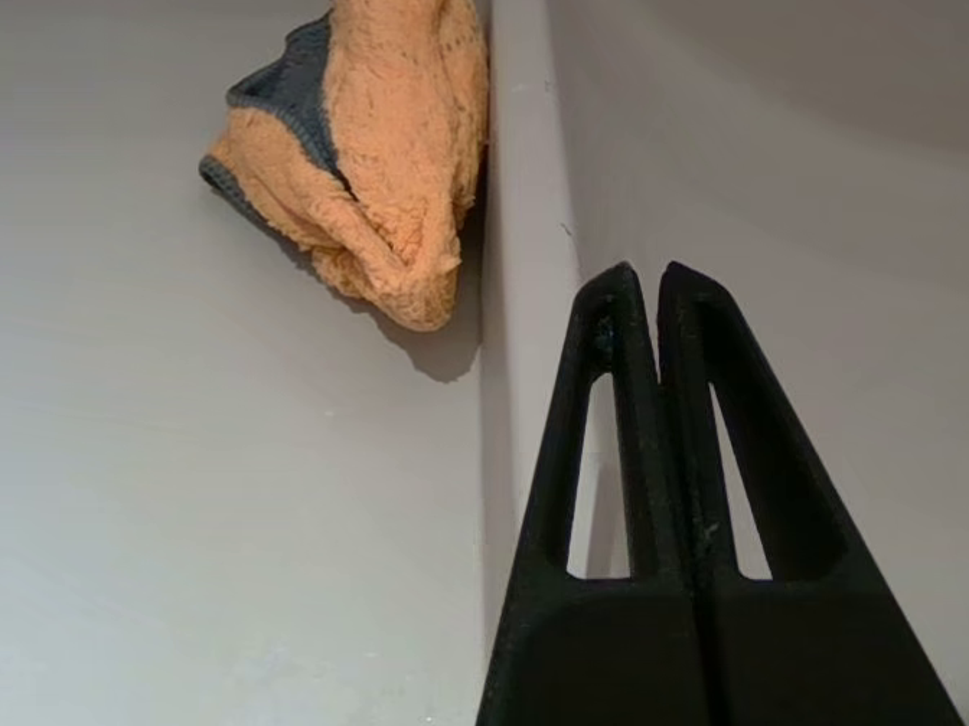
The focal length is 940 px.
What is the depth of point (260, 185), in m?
0.247
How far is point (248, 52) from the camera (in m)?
0.350
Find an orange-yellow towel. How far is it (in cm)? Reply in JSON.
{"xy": [361, 130], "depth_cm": 22.1}
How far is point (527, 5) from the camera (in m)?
0.249
